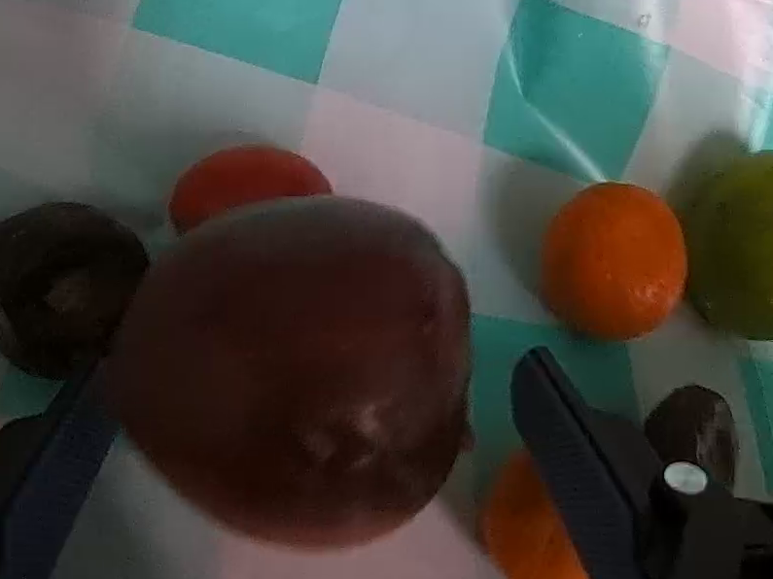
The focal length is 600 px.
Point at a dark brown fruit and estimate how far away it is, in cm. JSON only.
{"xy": [55, 285], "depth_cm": 10.8}
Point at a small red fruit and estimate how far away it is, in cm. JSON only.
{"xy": [245, 178], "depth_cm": 13.5}
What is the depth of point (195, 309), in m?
0.079
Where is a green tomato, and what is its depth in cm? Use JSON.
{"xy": [765, 260], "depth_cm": 14.6}
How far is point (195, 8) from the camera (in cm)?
15.8
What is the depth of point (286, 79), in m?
0.166
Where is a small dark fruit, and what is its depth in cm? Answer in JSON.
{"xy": [697, 430], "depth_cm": 12.0}
